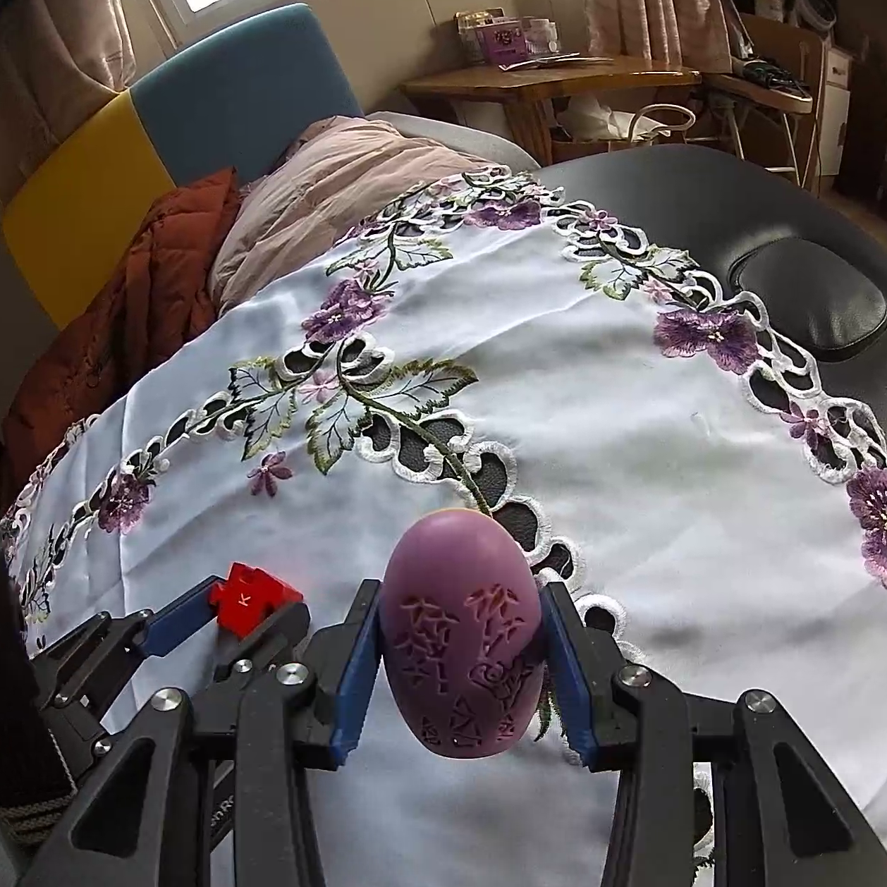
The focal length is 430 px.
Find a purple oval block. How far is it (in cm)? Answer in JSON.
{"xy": [462, 634], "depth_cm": 9.9}
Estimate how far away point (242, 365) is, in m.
0.270
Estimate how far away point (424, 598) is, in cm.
10.1
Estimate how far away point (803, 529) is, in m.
0.138
